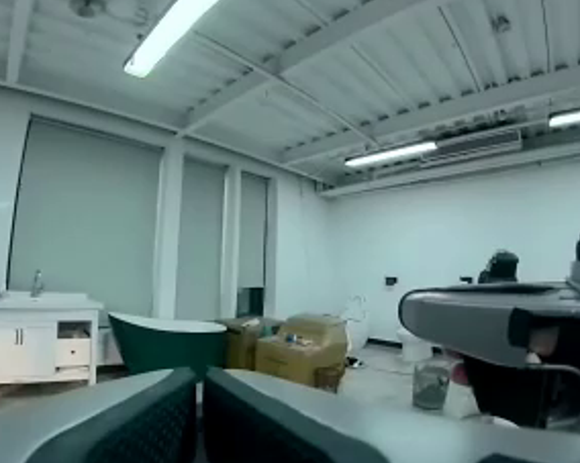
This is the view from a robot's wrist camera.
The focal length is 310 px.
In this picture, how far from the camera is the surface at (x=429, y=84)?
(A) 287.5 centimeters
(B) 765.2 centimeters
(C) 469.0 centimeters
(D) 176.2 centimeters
A
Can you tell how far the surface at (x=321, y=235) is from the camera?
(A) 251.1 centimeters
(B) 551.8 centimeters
B
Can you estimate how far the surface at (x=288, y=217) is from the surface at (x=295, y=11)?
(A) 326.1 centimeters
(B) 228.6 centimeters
A
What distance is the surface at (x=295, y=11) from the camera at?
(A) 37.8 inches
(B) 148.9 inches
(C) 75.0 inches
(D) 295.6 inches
C
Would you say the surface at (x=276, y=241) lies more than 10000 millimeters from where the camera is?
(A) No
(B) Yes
A
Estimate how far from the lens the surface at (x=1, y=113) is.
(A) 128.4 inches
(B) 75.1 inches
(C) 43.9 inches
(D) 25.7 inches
B
